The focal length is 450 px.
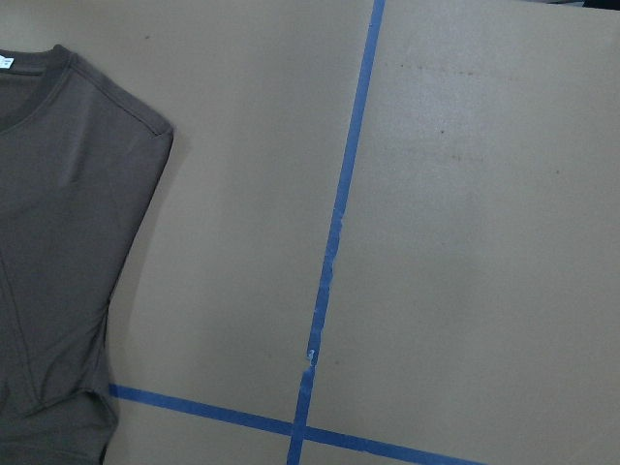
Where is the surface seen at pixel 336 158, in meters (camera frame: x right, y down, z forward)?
(0.022, -0.064, 0.393)

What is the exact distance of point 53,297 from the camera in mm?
390

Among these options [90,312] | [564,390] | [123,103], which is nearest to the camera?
[564,390]

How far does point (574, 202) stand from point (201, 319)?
323 mm

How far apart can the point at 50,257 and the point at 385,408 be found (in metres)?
0.316

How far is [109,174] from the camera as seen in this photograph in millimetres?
408

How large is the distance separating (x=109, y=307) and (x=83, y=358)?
4.6 centimetres

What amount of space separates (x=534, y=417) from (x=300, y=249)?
22.2 cm

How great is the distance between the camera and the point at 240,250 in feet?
1.262

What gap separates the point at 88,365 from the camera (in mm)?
374

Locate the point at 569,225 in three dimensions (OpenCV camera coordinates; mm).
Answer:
(210, -5, 365)

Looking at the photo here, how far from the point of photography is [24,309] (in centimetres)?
39.0

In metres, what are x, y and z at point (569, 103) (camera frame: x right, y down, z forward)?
(0.222, -0.110, 0.384)

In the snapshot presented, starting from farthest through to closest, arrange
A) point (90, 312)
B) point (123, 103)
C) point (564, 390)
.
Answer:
1. point (123, 103)
2. point (90, 312)
3. point (564, 390)

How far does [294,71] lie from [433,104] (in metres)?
0.129

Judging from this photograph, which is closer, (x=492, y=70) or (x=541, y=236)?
(x=541, y=236)

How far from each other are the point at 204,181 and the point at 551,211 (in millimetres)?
296

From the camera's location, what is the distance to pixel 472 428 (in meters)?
0.342

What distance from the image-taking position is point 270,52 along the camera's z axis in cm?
41.9

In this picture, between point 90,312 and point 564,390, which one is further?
point 90,312

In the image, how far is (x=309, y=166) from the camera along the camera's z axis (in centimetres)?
39.4

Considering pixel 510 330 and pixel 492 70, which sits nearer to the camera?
pixel 510 330

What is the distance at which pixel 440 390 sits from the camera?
0.349 m
